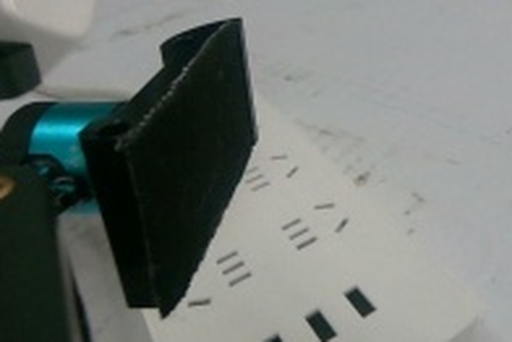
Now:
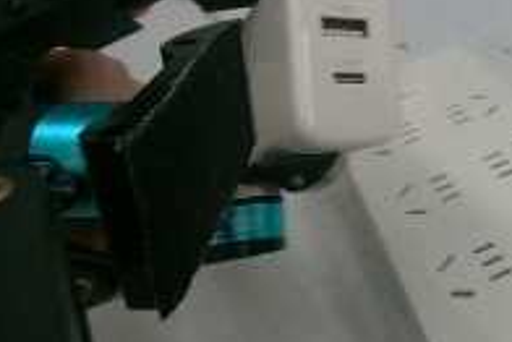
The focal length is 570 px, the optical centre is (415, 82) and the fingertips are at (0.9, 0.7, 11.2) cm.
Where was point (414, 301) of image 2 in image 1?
[148, 318]
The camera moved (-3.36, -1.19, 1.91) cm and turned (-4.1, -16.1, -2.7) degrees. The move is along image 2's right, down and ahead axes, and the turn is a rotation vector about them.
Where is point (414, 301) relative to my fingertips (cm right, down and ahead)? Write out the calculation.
In image 1: (148, 318)
Lens distortion: small
Without the rotation = (148, 318) rotated by (4.1, 16.1, 2.7) degrees = (320, 246)
Disparity in x = 320 - 414 = -94 px
Pixels from centre = 320 - 415 = -95 px
Depth = (focal length * move right - pixels from centre * move ahead) / disparity = (570 * (-3.36) - (-95) * 1.91) / (-94) = (-1915.2 - (-181.45)) / (-94) = -1733.75 / (-94) = 18.4 cm
Right of the camera = (x - centre x) * depth / focal length = (414 - 415) * 18.4 / 570 = 0.0 cm
Down from the camera = (y - centre y) * depth / focal length = (301 - 82) * 18.4 / 570 = 7.1 cm
Offset = (right, down, depth) - fingertips = (0.0, 7.1, 18.4) - (0.9, 0.7, 11.2) = (-0.9, 6.4, 7.2) cm
Would closing now pinch that exact spot? no
